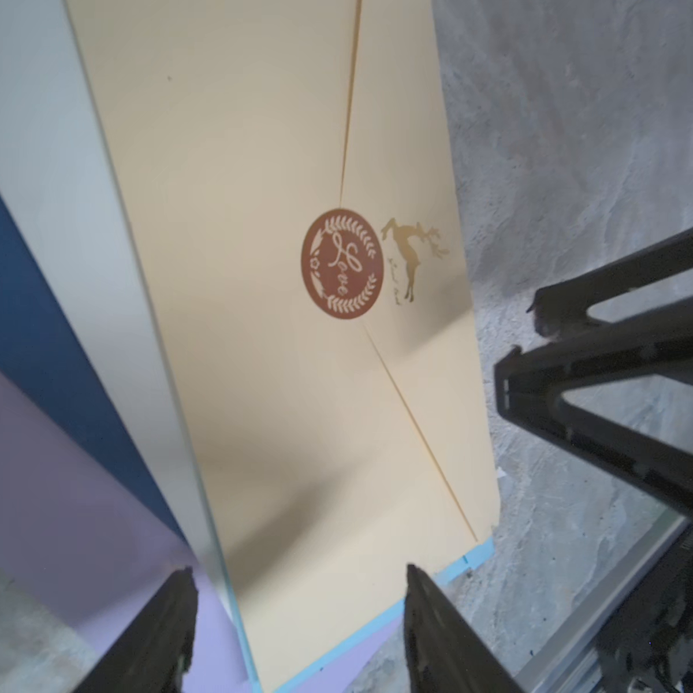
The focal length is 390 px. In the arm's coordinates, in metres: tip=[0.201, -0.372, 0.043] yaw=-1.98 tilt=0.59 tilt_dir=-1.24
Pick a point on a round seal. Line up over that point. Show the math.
Round seal: pixel (342, 251)
Spot straight below the gripper: (260, 522)
Gap right in the picture ≈ 0.028 m
Gap up in the picture ≈ 0.080 m
Picture right, in the arm's axes = (cos(yaw), sin(yaw)) = (cos(-1.98), sin(-1.98)) = (-0.398, -0.917)
Picture up, in the arm's axes = (-sin(yaw), cos(yaw)) = (0.917, -0.398)
Move = gap right × picture right + gap up × picture up = 0.028 × (-0.398, -0.917) + 0.080 × (0.917, -0.398) = (0.062, -0.058) m
New position = tip + move = (0.201, -0.372) + (0.062, -0.058) = (0.263, -0.430) m
Distance to move = √(0.062² + (-0.058)²) = 0.085 m
Already lined up (within 0.02 m)? 0.085 ≥ 0.02, so no
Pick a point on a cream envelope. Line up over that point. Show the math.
Cream envelope: pixel (272, 107)
Spot straight below the gripper: (260, 522)
Gap right in the picture ≈ 0.004 m
Gap up in the picture ≈ 0.115 m
Picture right, in the arm's axes = (cos(yaw), sin(yaw)) = (cos(-1.98), sin(-1.98)) = (-0.398, -0.917)
Picture up, in the arm's axes = (-sin(yaw), cos(yaw)) = (0.917, -0.398)
Move = gap right × picture right + gap up × picture up = 0.004 × (-0.398, -0.917) + 0.115 × (0.917, -0.398) = (0.104, -0.049) m
New position = tip + move = (0.201, -0.372) + (0.104, -0.049) = (0.305, -0.421) m
Distance to move = √(0.104² + (-0.049)²) = 0.115 m
Already lined up (within 0.02 m)? 0.115 ≥ 0.02, so no
